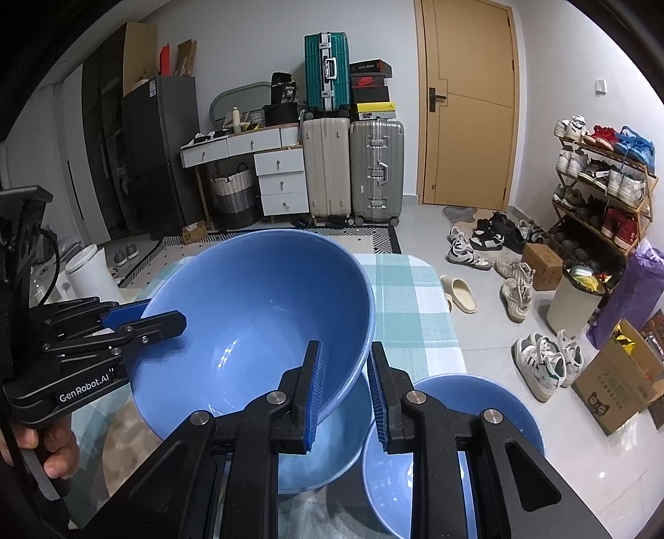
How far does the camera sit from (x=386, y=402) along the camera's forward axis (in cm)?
7.7

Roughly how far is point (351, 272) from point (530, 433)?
0.839 feet

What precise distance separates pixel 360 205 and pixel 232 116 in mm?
1375

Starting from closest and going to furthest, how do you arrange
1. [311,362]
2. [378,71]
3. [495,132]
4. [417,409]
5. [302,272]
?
[417,409] < [311,362] < [302,272] < [378,71] < [495,132]

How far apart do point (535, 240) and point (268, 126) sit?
91.85 inches

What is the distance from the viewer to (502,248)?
1648 millimetres

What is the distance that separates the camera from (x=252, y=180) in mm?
2008

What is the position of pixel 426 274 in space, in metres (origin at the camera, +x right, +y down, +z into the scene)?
(0.191, -0.028, 0.571)

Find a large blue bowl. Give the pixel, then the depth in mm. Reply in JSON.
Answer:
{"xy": [257, 306], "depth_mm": 234}

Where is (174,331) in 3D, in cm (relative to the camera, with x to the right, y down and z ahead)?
(-13.4, 3.6, 16.5)

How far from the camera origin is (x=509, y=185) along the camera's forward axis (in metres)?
2.20

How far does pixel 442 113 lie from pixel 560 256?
5.470 ft

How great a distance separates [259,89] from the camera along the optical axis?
171.1 centimetres

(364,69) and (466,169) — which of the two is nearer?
(364,69)

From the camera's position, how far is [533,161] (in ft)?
5.84

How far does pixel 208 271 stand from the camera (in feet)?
0.71

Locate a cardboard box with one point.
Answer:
(614, 373)

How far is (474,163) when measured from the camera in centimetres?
214.1

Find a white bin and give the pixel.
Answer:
[91, 269]

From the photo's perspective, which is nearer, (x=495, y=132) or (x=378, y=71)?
(x=378, y=71)
